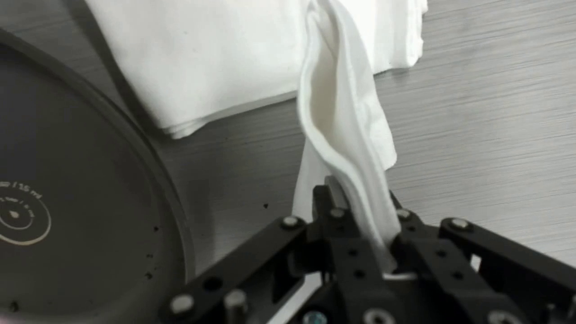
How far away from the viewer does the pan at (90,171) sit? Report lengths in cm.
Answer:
25.8 cm from the camera.
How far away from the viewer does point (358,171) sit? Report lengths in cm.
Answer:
13.6 cm from the camera.
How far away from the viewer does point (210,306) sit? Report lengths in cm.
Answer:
8.4 cm from the camera.
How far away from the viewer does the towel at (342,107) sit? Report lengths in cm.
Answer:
14.6 cm from the camera.
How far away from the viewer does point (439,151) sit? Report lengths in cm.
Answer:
24.7 cm from the camera.
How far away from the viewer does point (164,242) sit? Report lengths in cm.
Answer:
28.3 cm from the camera.
